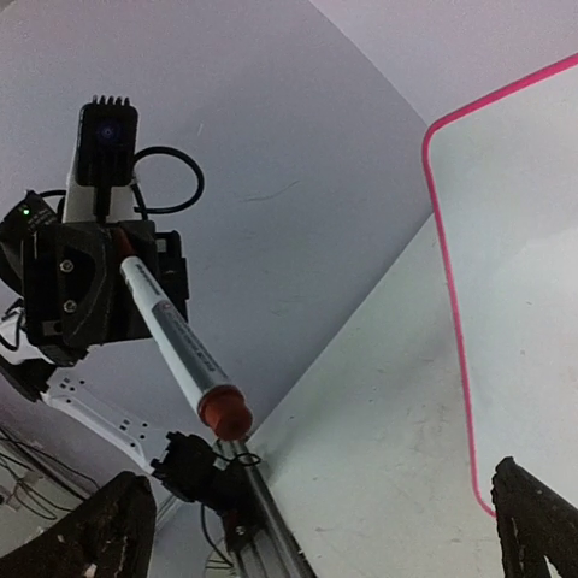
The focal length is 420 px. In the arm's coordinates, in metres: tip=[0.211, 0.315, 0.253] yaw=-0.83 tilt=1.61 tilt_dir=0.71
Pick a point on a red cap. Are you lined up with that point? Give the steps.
Red cap: at (222, 410)
Going straight down, the gripper lands: below the image
Error right in the image ≈ -0.003 m
Error up in the image ≈ 0.007 m
Image right, in the arm's axes = (cos(yaw), sin(yaw)) = (cos(-0.83), sin(-0.83)) = (0.675, -0.738)
Image up, in the arm's axes = (-sin(yaw), cos(yaw)) = (0.738, 0.675)
Move = error right × image right + error up × image up = -0.003 × (0.675, -0.738) + 0.007 × (0.738, 0.675) = (0.003, 0.007) m
Target = tip + move = (0.211, 0.315) + (0.003, 0.007) = (0.214, 0.322) m
Distance to move = √(0.003² + 0.007²) = 0.008 m
Lined up (within 0.02 m)? 0.008 < 0.02, so yes
